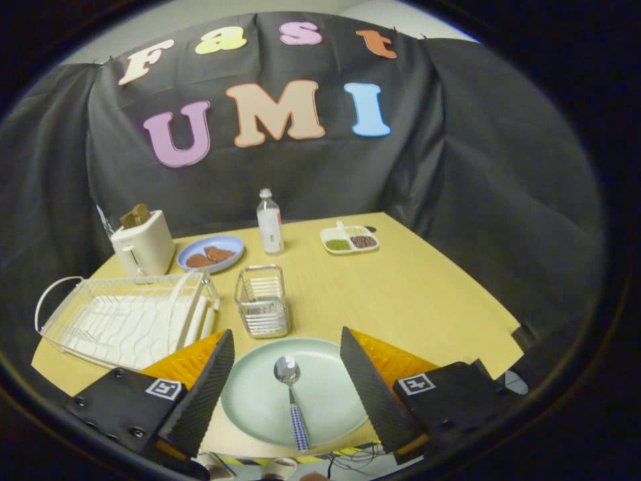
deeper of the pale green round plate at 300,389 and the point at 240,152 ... The point at 240,152.
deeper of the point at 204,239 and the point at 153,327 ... The point at 204,239.
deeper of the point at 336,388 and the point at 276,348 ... The point at 276,348.
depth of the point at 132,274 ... 43.2 cm.
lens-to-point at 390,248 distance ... 62.9 cm.
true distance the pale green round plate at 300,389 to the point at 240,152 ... 85.1 cm.
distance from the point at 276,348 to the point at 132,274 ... 48.0 cm.
